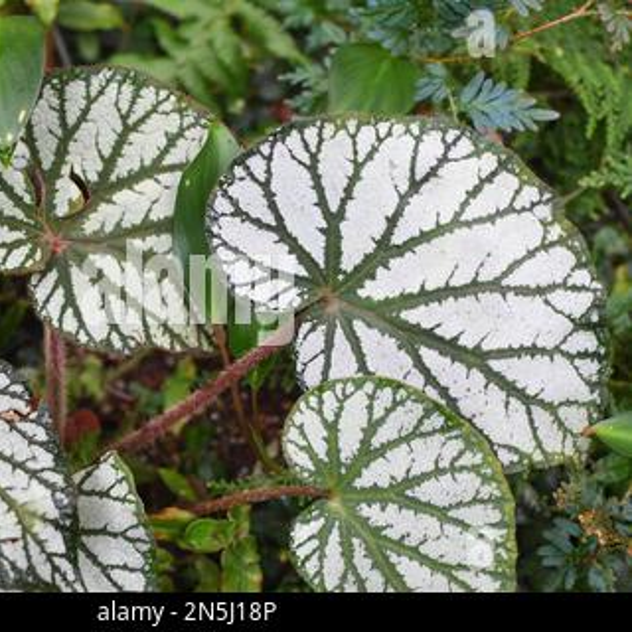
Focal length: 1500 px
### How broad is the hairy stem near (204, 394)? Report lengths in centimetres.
0.6 cm

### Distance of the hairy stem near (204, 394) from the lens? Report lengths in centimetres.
52.2 cm

